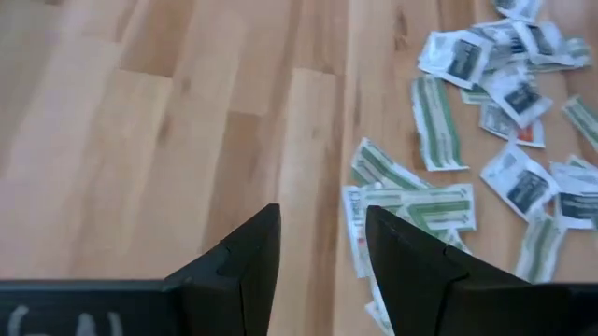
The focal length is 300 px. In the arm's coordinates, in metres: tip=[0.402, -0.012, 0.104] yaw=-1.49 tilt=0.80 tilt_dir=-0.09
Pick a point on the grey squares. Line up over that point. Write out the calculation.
Grey squares: at (515, 181)
Spot straight below the gripper: (291, 260)
Offset right in the image ≈ 0.181 m
Offset up in the image ≈ 0.066 m
Image right, in the arm's axes = (cos(yaw), sin(yaw)) = (cos(-1.49), sin(-1.49)) = (0.081, -0.997)
Image up, in the arm's axes = (-sin(yaw), cos(yaw)) = (0.997, 0.081)
Move = offset right × image right + offset up × image up = 0.181 × (0.081, -0.997) + 0.066 × (0.997, 0.081) = (0.080, -0.175) m
Goal = tip + move = (0.402, -0.012) + (0.080, -0.175) = (0.482, -0.187) m
Length of the move = √(0.080² + (-0.175)²) = 0.192 m
Lined up before moving (within 0.02 m)? 0.192 ≥ 0.02, so no
